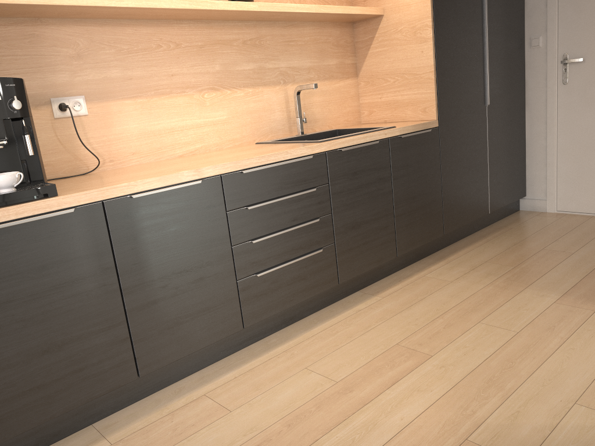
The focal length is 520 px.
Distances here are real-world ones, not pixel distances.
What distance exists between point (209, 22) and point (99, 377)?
5.95ft

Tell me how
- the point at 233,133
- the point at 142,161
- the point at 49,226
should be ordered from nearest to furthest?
the point at 49,226, the point at 142,161, the point at 233,133

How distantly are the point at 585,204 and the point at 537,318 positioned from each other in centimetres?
189

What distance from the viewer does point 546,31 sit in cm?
369

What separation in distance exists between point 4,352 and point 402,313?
1.69 m

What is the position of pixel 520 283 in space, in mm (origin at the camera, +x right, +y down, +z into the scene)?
(1173, 317, 2713)

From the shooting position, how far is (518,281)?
2.74 m

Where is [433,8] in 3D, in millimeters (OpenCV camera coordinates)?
(792, -1248, 2995)

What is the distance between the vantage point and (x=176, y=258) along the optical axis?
2.01 meters

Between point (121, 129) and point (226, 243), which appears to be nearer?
point (226, 243)

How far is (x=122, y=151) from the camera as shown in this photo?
243cm

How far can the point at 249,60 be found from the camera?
9.41 feet

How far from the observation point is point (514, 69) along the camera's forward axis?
3.74m

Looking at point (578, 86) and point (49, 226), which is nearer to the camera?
point (49, 226)

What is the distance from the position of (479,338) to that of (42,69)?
2.16m

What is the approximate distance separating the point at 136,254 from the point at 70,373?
1.51 feet

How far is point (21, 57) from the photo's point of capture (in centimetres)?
210

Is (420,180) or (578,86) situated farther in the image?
(578,86)

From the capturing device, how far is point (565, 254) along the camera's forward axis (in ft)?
9.99

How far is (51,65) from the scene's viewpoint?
2.18m

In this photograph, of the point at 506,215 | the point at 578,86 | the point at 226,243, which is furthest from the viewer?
the point at 506,215

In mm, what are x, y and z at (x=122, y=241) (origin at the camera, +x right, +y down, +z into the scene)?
(-628, 68, 1853)

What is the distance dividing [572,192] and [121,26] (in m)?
3.27
